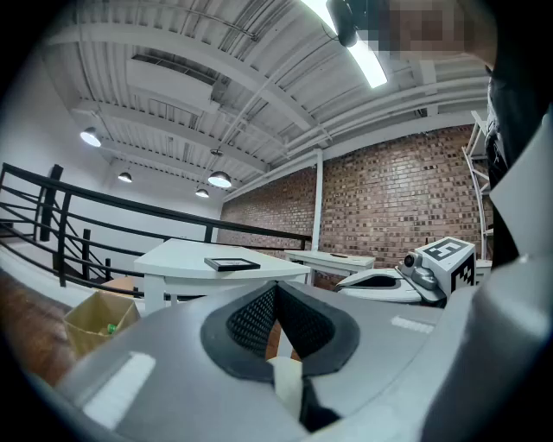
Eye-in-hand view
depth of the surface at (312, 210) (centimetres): 235
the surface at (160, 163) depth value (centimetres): 328
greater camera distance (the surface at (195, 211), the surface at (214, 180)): surface at (195, 211)
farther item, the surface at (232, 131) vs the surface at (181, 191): surface at (181, 191)
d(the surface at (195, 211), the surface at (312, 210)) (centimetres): 520
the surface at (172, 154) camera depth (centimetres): 333
